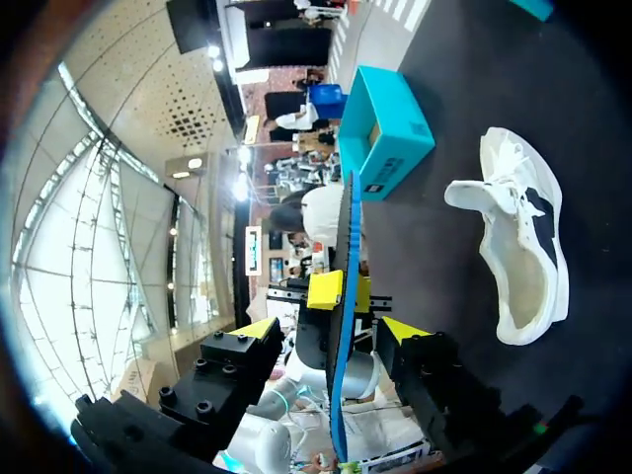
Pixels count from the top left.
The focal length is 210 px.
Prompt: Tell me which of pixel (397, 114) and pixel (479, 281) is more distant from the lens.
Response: Pixel (397, 114)

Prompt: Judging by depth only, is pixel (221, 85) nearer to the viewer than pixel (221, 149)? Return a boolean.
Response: True

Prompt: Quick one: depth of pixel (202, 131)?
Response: Roughly 4.89 metres

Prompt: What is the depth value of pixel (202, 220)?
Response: Roughly 5.61 metres

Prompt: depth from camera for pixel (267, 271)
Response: Roughly 6.00 metres

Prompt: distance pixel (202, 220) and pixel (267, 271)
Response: Roughly 2.62 metres

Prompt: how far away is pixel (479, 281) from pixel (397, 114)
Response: Roughly 0.40 metres

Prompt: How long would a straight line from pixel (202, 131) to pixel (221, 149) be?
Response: Roughly 0.91 metres

